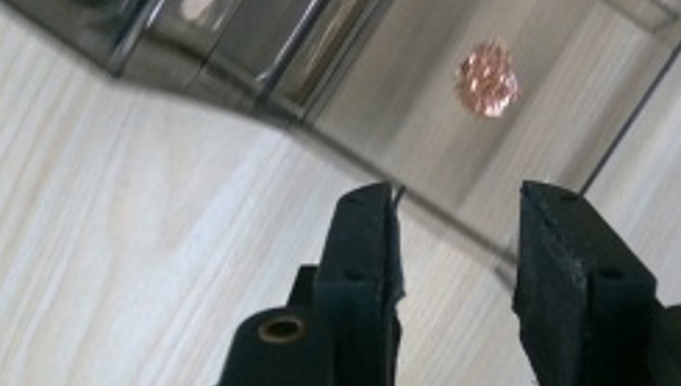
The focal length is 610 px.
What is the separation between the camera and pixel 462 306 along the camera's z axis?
198 millimetres

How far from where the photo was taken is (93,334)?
8.73 inches

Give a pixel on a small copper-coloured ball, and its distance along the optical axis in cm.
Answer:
(487,79), 19.3 cm

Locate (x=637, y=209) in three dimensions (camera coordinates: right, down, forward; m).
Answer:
(0.097, 0.005, 0.186)

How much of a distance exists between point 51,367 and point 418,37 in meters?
0.172

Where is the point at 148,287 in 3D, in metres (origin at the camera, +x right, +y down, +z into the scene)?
(-0.065, 0.033, 0.217)

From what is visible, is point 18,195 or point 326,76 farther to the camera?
point 18,195

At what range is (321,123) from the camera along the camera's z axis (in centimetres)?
20.4

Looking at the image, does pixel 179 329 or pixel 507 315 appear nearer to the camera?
pixel 507 315

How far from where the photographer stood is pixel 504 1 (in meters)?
0.191

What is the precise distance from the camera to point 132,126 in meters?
0.216

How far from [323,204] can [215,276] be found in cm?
4.5

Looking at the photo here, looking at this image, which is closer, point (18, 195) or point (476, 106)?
point (476, 106)

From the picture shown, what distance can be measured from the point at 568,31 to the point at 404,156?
2.64 inches

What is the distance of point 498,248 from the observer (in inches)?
7.67

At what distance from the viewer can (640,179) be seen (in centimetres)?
18.5

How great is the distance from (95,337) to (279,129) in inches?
3.86

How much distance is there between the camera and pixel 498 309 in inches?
7.69
